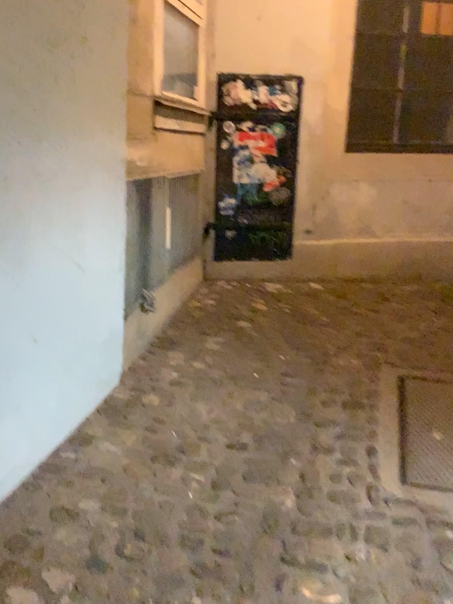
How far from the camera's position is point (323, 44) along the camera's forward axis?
3.98m

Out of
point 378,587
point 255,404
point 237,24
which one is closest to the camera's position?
point 378,587

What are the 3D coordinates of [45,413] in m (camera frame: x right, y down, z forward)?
(-0.63, 0.39, 2.11)

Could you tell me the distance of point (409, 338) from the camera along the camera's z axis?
11.5 feet

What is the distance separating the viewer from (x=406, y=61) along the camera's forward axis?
168 inches

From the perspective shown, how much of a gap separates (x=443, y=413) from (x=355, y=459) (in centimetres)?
56

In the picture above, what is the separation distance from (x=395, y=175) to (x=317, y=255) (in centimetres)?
80

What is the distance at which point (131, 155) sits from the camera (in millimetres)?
2590

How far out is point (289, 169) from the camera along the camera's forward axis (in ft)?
13.7

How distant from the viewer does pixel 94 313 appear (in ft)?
7.82

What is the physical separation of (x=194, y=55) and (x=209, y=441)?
99.9 inches

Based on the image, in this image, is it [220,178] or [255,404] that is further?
[220,178]

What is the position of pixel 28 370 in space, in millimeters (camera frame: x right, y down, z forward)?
(-646, 223, 1980)

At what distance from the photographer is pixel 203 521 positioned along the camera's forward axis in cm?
195

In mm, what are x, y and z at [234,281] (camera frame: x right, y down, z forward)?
(59, -144, 4241)

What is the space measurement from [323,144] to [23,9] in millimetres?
2768

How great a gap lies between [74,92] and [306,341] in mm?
1937

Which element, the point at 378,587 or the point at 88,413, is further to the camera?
the point at 88,413

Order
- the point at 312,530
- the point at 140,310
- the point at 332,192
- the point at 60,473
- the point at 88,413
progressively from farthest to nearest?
the point at 332,192
the point at 140,310
the point at 88,413
the point at 60,473
the point at 312,530

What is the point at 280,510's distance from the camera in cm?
202

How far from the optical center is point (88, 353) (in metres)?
2.38

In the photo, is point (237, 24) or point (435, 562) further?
point (237, 24)

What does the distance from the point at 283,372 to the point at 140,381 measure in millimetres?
713
